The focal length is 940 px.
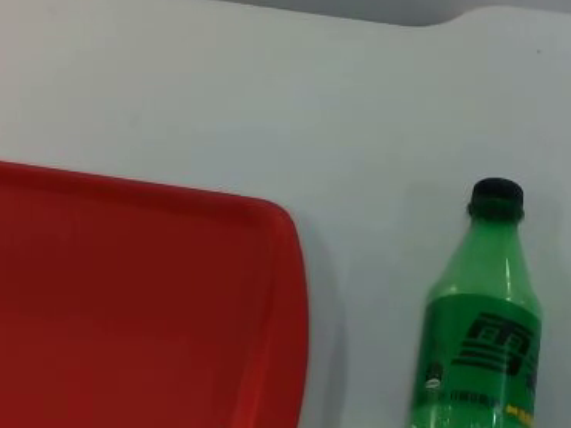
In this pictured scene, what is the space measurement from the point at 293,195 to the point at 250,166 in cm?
3.5

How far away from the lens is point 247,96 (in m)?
0.62

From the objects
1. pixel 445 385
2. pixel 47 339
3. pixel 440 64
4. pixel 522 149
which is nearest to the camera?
pixel 445 385

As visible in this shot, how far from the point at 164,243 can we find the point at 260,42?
0.17 m

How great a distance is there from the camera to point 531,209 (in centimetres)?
56.4

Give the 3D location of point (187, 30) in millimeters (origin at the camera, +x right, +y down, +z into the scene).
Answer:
(-67, -125, 650)

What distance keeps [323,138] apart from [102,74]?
0.510 feet

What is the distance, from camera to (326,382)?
51.4 cm

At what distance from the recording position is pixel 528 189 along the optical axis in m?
0.57

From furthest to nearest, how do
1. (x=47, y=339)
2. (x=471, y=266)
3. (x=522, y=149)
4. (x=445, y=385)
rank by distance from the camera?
1. (x=522, y=149)
2. (x=47, y=339)
3. (x=471, y=266)
4. (x=445, y=385)

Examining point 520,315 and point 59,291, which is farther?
point 59,291

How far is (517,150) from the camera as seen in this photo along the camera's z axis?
586 millimetres

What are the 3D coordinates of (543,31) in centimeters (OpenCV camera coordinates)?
(17.3, -12.2, 63.4)

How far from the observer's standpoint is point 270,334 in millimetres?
520

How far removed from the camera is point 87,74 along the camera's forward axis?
2.078 ft

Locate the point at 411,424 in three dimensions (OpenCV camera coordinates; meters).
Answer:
(0.063, 0.105, 0.466)

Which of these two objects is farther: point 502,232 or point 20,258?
point 20,258

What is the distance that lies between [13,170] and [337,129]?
202 mm

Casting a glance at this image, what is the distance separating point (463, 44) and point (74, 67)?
0.26 meters

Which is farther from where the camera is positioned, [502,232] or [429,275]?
[429,275]

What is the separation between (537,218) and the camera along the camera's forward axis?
56.0cm

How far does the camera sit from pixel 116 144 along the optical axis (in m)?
0.60
